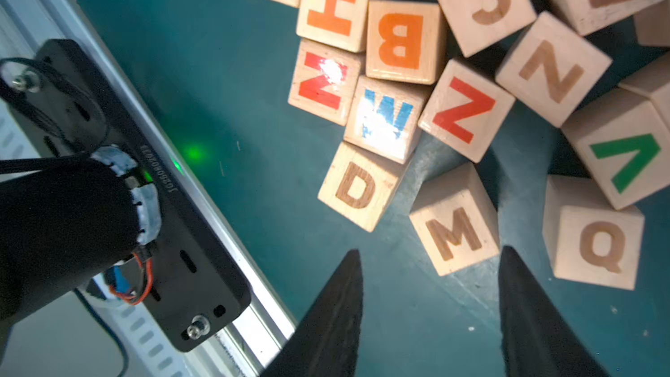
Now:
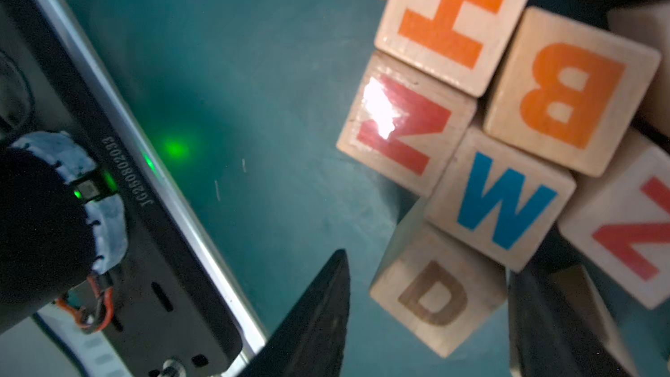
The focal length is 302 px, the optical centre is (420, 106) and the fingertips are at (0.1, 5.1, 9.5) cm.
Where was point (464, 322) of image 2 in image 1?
[376, 200]
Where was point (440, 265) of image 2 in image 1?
[354, 164]
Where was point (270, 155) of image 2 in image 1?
[255, 135]
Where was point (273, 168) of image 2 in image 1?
[258, 144]
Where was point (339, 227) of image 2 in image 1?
[308, 178]
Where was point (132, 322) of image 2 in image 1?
[167, 288]
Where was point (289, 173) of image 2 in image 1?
[269, 146]
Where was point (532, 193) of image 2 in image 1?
[400, 108]
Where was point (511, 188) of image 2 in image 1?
[388, 107]
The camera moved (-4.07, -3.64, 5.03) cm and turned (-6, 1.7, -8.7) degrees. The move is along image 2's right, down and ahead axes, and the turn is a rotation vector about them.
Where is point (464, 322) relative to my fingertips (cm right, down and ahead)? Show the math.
In image 1: (376, 200)
Lens distortion: small
Corrected for the turn = (376, 200) rotated by (6, -1.7, 8.7) degrees = (357, 159)
Disparity in y = 159 - 322 = -163 px
Pixels from centre = 159 - 106 = 53 px
Depth = (focal length * move down - pixels from centre * move ahead) / disparity = (302 * (-3.64) - 53 * 5.03) / (-163) = (-1099.28 - 266.59) / (-163) = -1365.87 / (-163) = 8.4 cm
Right of the camera: about 1.2 cm
Down from the camera: about 5.6 cm
From the fingertips = (right, down, depth) - fingertips = (1.2, 5.6, 8.4) - (0.1, 5.1, 9.5) = (1.1, 0.5, -1.1) cm
Between the fingers? yes
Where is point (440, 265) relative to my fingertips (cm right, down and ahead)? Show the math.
In image 1: (354, 164)
Lens distortion: small
Corrected for the turn = (354, 164) rotated by (6, -1.7, 8.7) degrees = (340, 121)
Disparity in y = 121 - 265 = -144 px
Pixels from centre = 121 - 106 = 15 px
Depth = (focal length * move down - pixels from centre * move ahead) / disparity = (302 * (-3.64) - 15 * 5.03) / (-144) = (-1099.28 - 75.45) / (-144) = -1174.73 / (-144) = 8.2 cm
Right of the camera: about 0.5 cm
Down from the camera: about 4.0 cm
From the fingertips = (right, down, depth) - fingertips = (0.5, 4.0, 8.2) - (0.1, 5.1, 9.5) = (0.4, -1.1, -1.3) cm
Between the fingers? maybe
